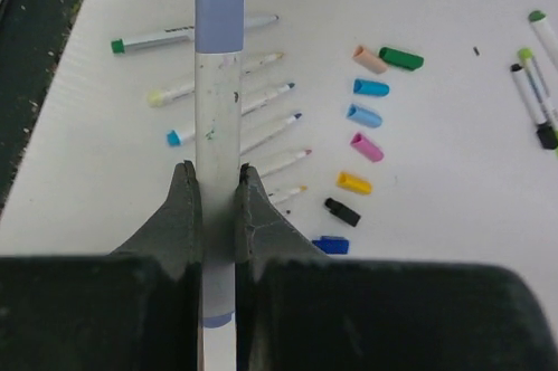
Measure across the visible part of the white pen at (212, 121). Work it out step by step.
Physical span ≈ 1.2 cm
Opposite edges: (195, 121), (240, 122)
Span in the image = √((240 - 195)² + (122 - 121)²) = 45 px
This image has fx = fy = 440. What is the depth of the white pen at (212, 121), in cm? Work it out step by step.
Distance = focal length × physical span / span in the image = 440 × 1.2 / 45 = 11.7 cm
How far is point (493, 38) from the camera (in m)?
0.43
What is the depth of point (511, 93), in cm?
44.1
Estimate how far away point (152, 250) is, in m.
0.08
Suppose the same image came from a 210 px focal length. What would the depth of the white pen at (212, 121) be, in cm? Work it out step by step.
Distance = focal length × physical span / span in the image = 210 × 1.2 / 45 = 5.6 cm
